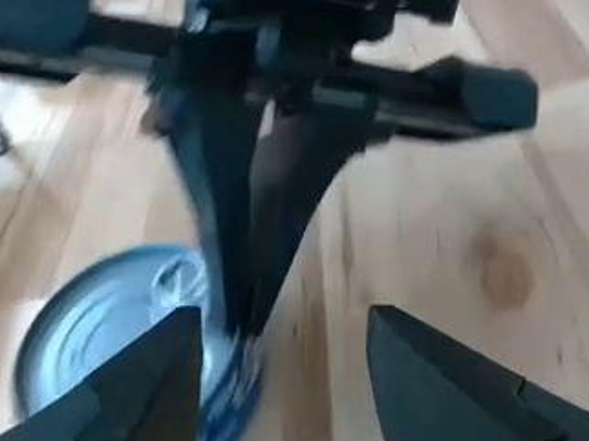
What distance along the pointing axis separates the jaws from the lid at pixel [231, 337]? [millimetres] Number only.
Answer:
80
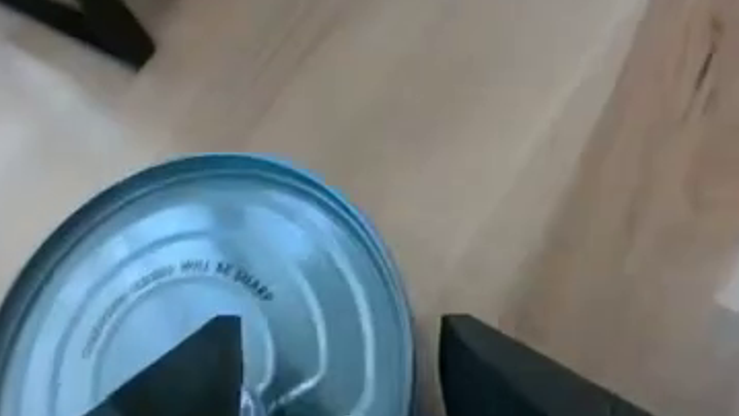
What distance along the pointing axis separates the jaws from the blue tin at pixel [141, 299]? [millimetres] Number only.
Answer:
21
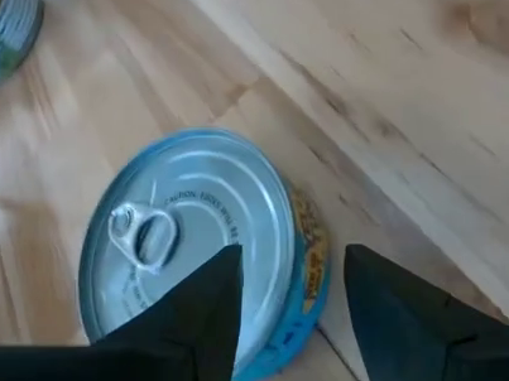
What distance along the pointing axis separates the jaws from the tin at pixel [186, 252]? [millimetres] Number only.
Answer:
16
